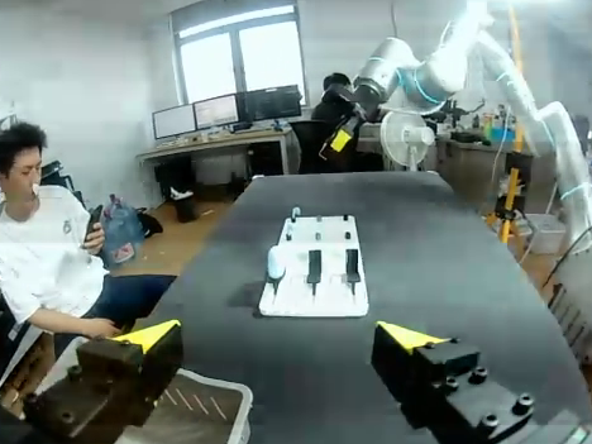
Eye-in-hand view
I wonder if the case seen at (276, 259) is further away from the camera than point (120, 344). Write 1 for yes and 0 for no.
1
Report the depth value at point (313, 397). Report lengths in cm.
Somewhere near 24.0 cm.
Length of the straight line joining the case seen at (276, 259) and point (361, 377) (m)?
Close to 0.211 m.
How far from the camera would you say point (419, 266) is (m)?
Depth: 0.428 m.
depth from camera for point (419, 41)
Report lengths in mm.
Its depth is about 2237 mm.
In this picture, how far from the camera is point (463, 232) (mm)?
Approximately 514 mm.
